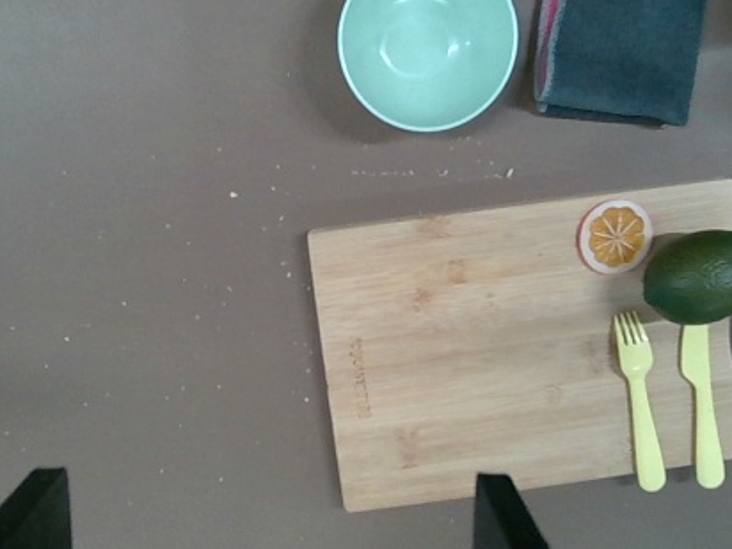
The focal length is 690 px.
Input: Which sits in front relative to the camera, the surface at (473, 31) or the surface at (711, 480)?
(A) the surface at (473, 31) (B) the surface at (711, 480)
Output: (A) the surface at (473, 31)
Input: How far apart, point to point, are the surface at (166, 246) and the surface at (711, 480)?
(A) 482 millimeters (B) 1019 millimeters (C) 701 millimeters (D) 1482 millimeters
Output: (A) 482 millimeters
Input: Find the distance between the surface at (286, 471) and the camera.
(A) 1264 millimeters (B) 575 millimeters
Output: (B) 575 millimeters
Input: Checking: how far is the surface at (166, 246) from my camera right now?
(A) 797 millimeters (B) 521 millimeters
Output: (B) 521 millimeters
